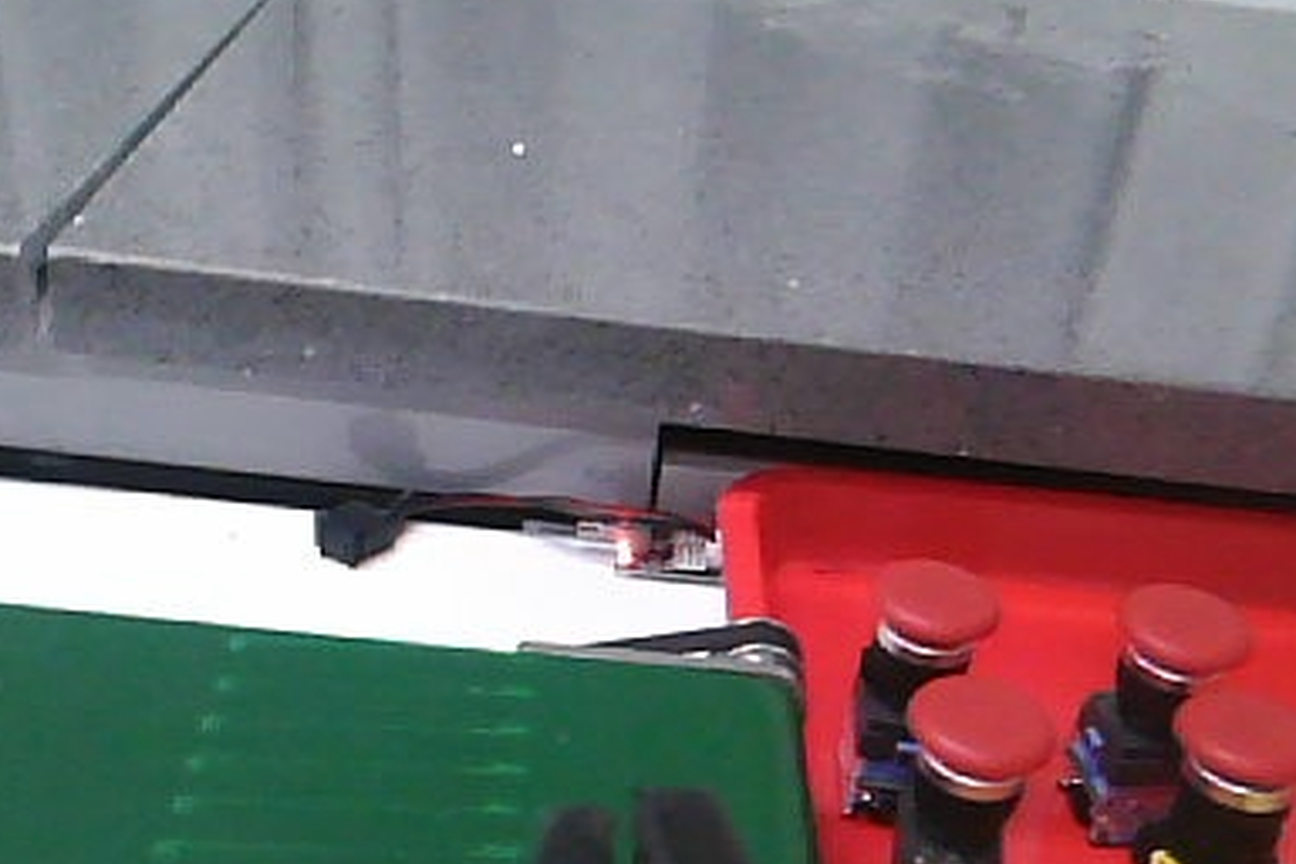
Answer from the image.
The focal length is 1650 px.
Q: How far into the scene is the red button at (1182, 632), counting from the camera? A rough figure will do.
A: The red button at (1182, 632) sits about 0.48 metres away.
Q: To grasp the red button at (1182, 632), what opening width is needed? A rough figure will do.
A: Close to 0.04 metres.
